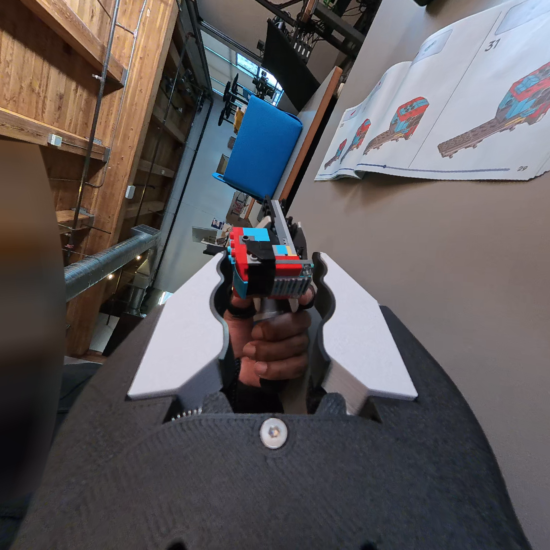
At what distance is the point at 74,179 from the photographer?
3.755 metres

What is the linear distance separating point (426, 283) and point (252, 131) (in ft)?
3.734

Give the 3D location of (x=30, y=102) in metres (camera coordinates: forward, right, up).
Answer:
(2.693, -2.857, 2.008)

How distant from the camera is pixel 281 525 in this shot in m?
0.039

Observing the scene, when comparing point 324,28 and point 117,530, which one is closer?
point 117,530

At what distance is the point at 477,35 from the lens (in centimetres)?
17.9

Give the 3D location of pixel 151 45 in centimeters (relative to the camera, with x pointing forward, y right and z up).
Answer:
(359.5, -193.0, 358.1)

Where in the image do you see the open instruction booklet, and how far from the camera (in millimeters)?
(446,119), 183 millimeters

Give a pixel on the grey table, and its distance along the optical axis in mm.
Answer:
(416, 282), 162 mm

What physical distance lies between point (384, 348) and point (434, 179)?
168mm

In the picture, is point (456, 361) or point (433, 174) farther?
point (433, 174)

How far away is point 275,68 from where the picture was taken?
4.321 feet

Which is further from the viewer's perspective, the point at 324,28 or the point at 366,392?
the point at 324,28

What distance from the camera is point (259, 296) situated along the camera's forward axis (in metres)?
0.146

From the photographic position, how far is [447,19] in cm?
23.8

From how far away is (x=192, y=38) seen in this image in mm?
4735

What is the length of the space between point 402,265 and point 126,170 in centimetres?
513.6

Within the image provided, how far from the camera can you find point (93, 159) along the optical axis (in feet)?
12.849

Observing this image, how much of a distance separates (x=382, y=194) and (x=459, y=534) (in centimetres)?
24.8
